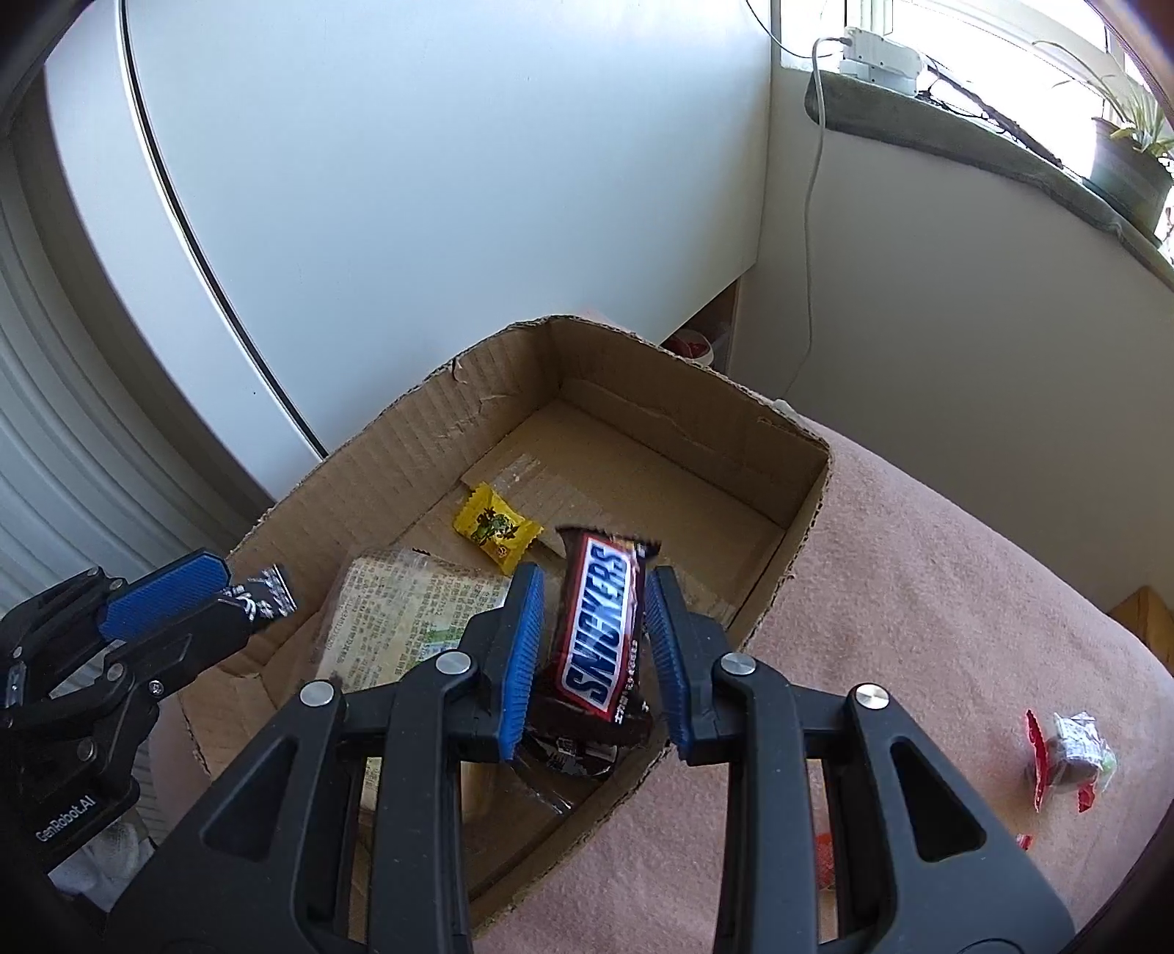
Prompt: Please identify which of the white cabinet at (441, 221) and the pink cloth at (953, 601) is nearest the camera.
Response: the pink cloth

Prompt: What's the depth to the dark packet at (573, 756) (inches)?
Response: 5.5 in

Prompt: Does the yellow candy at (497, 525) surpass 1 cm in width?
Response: yep

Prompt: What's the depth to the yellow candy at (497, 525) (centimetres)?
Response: 20.5 cm

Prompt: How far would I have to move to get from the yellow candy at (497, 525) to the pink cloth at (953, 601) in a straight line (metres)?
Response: 0.234 m

